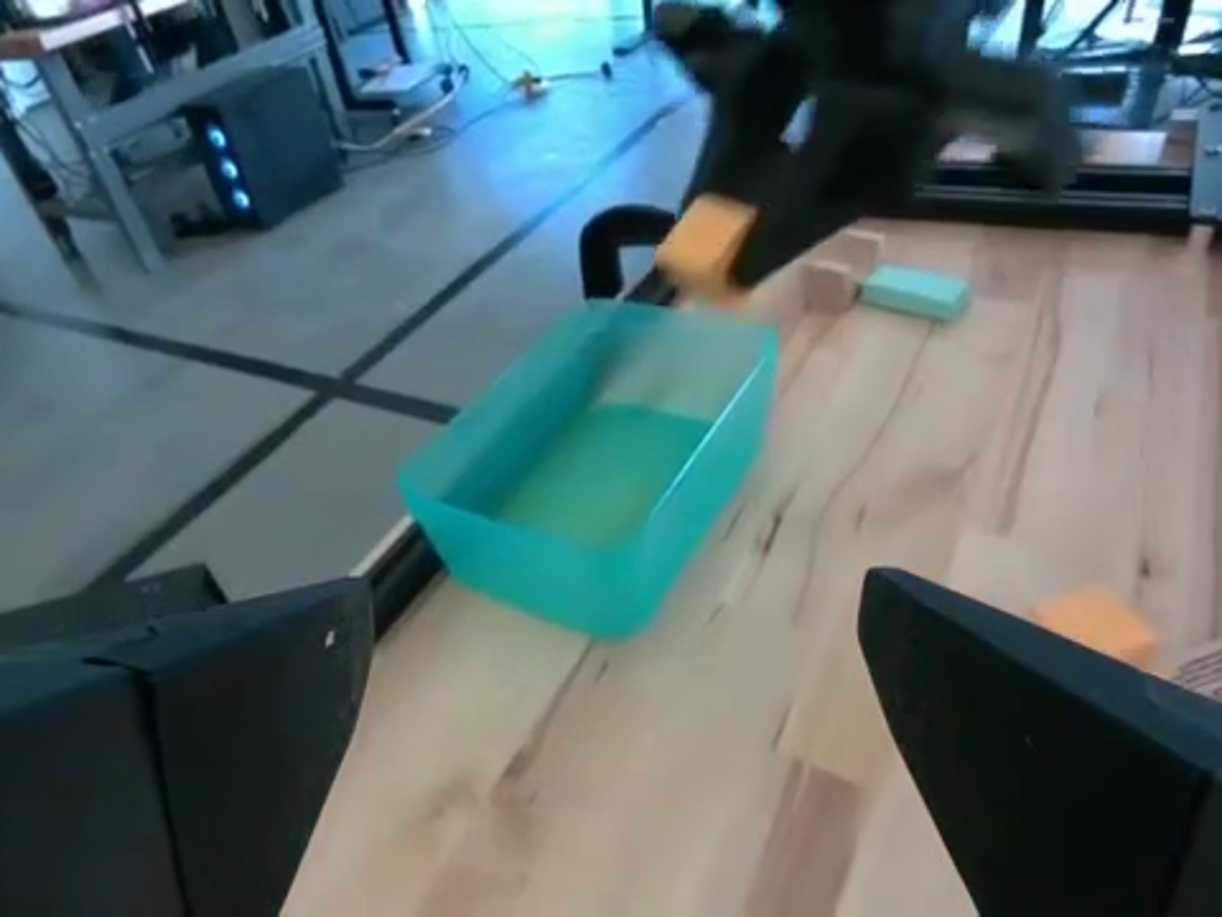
- By the rule that equal-sized things look smaller with distance, which of two equal-sized objects at these positions would seem largest, the teal block near 915,291 or the orange block near 1083,615?
- The orange block.
- In a right-to-left scan of the image, is the orange block near 1083,615 met before or after the midpoint?
- Before.
- The teal block near 915,291 should sit in the middle of the final image. Adding canvas is not allowed, only trimming: which side, left or right?
- Left.
